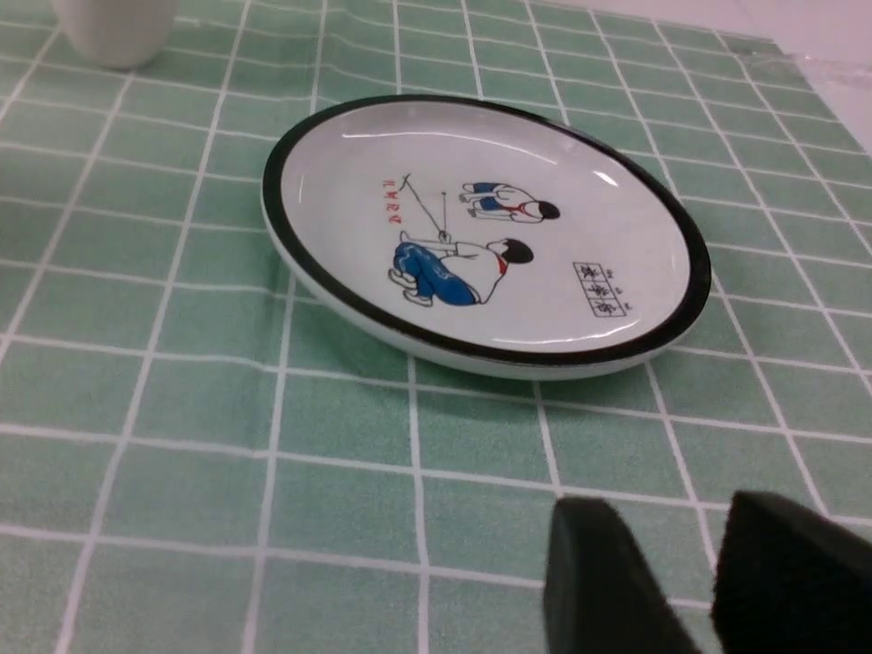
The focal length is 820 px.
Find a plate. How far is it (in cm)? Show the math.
Position in the image: (485, 237)
Endpoints: (264, 175), (705, 301)
Span in pixels = √((705 − 264)² + (301 − 175)²) = 459 px
Actual span ≈ 18.7 cm
Distance from the camera = focal length × actual span ÷ span in pixels = 820 × 18.7 ÷ 459 = 33.4 cm
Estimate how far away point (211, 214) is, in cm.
35.7
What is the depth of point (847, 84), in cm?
58.6
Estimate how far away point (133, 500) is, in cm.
24.8
